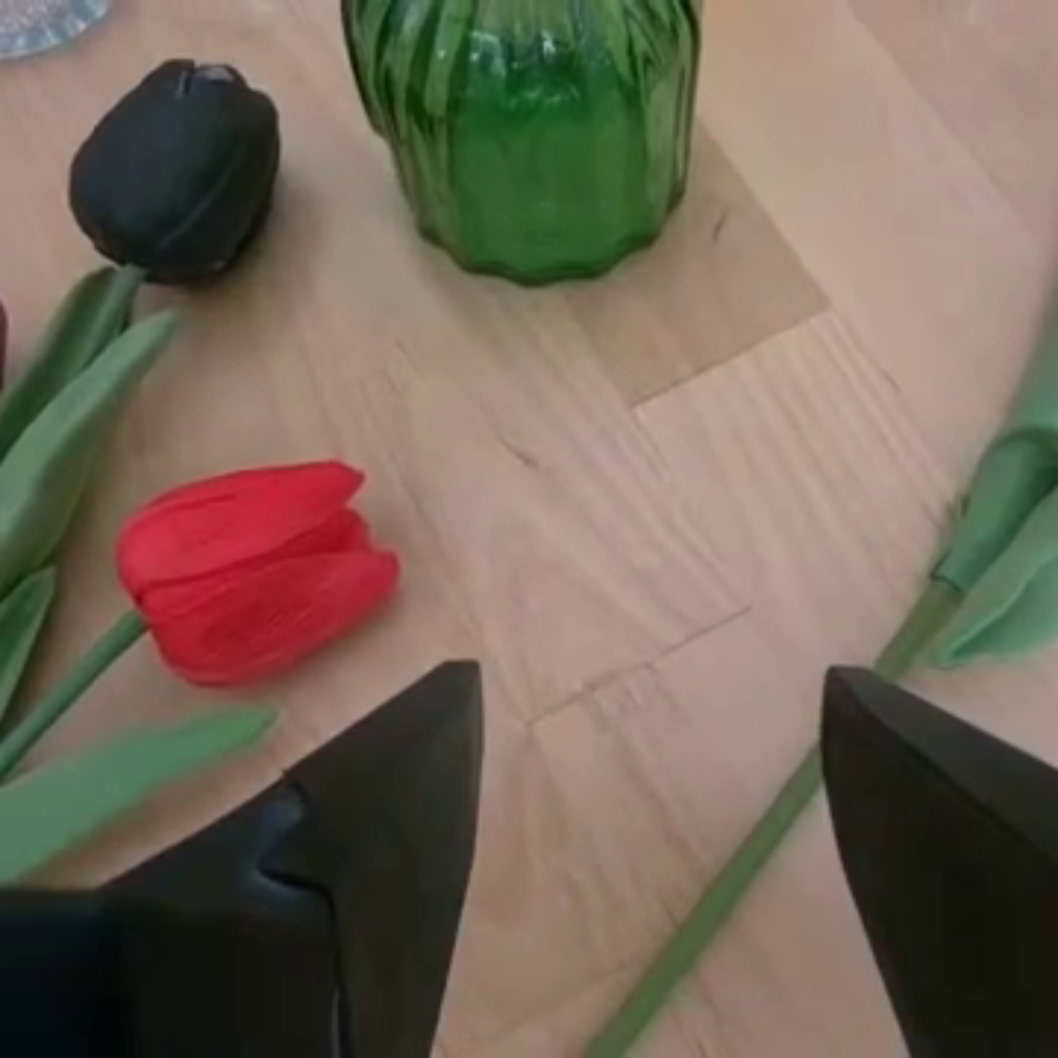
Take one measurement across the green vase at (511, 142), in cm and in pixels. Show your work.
True size ≈ 5.8 cm
Edges: (386, 142), (692, 142)
Apparent size = 692 - 386 = 306 px
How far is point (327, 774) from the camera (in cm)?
7.4
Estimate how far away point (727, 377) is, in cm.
18.9
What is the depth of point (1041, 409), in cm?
17.4
